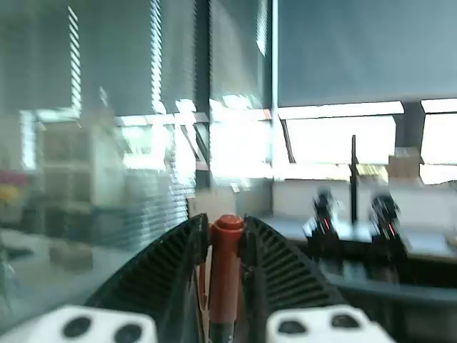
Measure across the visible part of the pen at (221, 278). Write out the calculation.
Physical size ≈ 1.2 cm
Endpoints: (210, 278), (239, 279)
Size in the image = √((239 - 210)² + (279 - 278)²) = 29 px
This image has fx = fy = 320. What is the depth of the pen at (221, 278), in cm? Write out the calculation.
Distance from the camera = focal length · physical size / size in the image = 320 · 1.2 / 29 = 13.2 cm
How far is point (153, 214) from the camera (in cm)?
120.3
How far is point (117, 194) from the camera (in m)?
1.04
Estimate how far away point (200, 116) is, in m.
1.45
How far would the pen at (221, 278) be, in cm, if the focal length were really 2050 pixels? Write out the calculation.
Distance from the camera = focal length · physical size / size in the image = 2050 · 1.2 / 29 = 84.8 cm
